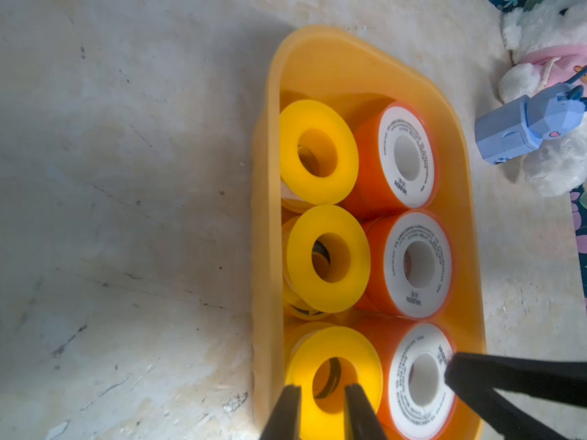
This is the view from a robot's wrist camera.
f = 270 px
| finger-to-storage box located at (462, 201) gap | 7 in |
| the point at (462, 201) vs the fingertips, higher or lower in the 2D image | higher |
